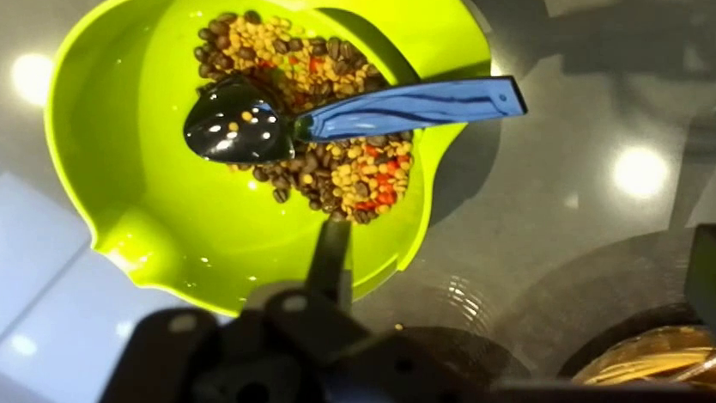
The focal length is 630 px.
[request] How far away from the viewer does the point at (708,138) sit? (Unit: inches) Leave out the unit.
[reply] 12.7
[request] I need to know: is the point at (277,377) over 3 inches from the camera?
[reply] Yes
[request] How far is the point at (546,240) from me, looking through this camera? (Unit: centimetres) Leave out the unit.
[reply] 38.7
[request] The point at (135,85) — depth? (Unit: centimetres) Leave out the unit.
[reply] 36.0
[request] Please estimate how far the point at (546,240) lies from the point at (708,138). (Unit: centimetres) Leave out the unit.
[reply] 11.1
